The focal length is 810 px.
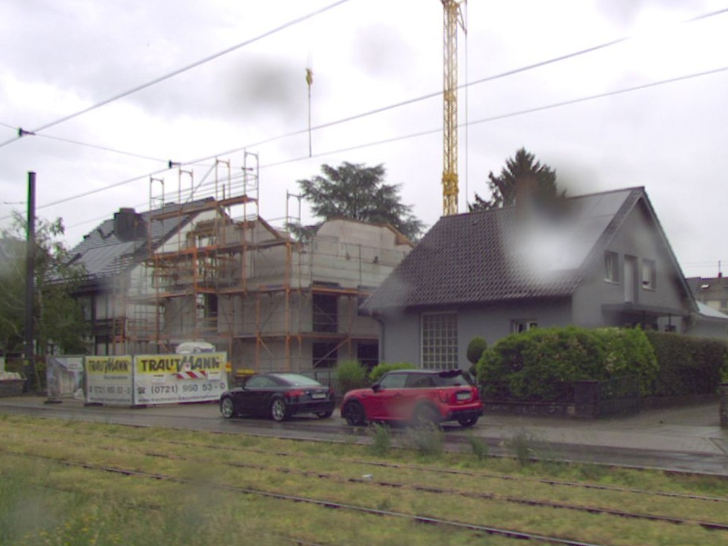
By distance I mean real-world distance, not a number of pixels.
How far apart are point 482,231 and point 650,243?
6760mm

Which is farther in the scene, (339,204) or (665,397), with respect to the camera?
(339,204)

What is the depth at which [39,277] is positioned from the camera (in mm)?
45379

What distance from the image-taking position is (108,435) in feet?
61.1

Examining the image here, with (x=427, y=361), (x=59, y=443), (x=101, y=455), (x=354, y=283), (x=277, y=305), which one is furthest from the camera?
(x=354, y=283)

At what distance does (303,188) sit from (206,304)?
106 ft

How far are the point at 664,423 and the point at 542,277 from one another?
9.46 m

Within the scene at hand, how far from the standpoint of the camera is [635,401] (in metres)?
22.8

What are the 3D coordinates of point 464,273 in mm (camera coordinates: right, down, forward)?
(3879, 34, 31101)

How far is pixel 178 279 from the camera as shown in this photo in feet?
143

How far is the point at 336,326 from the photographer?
4594cm

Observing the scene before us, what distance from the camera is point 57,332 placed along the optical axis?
43648mm

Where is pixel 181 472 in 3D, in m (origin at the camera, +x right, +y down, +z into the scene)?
(-2.59, 2.79, 11.64)

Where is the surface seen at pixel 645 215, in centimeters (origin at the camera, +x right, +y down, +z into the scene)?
(1088, -216, 3105)

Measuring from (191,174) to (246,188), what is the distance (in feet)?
17.3

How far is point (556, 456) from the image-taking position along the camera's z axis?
35.9ft

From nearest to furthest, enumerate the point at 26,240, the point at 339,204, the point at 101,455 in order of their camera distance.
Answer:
the point at 101,455
the point at 26,240
the point at 339,204

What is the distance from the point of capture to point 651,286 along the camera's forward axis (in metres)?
31.6

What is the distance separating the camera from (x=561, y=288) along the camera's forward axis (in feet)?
87.3

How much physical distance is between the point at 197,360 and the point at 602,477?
22.5 m

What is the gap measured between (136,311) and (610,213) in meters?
28.3

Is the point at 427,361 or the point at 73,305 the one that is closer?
the point at 427,361

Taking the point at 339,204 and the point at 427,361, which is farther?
the point at 339,204
